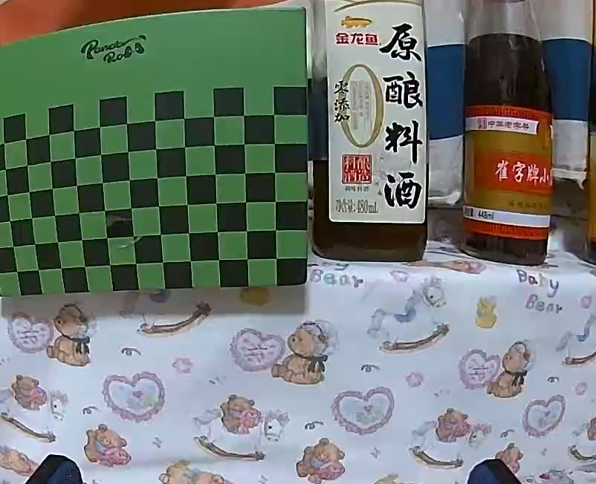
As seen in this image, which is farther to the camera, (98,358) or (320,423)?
(320,423)

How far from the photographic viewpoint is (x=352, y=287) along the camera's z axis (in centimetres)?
24.1

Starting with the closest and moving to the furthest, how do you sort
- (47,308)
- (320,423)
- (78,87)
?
(78,87)
(47,308)
(320,423)

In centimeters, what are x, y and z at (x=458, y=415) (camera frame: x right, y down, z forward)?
(10.2, 10.4, 25.8)

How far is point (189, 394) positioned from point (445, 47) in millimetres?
279

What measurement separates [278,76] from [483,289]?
0.16 m

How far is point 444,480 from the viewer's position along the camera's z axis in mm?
265

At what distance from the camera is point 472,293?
0.809 feet

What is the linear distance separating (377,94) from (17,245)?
212 mm

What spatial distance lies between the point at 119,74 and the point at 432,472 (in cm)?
29.4

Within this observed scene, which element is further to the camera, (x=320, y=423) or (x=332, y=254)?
(x=332, y=254)

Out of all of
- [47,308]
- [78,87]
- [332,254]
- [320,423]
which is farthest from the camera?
[332,254]

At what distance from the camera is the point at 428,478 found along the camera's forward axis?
0.864ft

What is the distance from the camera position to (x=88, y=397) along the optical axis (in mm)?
235

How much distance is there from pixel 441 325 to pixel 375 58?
0.522ft

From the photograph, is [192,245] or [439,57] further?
[439,57]

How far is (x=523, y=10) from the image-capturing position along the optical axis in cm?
26.6

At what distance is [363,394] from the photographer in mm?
250

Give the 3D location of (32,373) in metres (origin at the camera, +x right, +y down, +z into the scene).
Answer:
(-0.158, 0.072, 0.230)

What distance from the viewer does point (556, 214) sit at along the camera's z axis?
362 mm

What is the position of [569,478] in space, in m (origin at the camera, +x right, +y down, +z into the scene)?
(0.205, 0.161, 0.259)

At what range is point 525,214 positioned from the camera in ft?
0.89

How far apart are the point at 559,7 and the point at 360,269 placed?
0.27 meters
